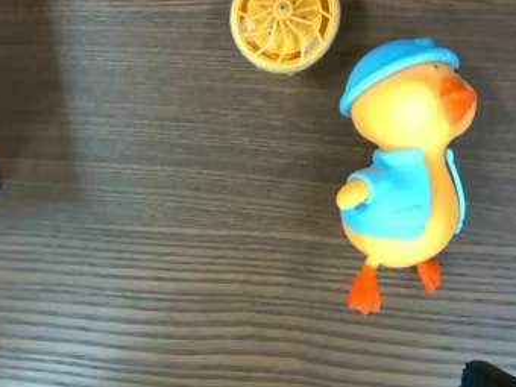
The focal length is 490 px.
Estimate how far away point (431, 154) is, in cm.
21.1
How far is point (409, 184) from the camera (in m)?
0.209
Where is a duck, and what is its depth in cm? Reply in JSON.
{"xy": [407, 102], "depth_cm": 20.6}
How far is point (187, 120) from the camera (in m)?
0.270
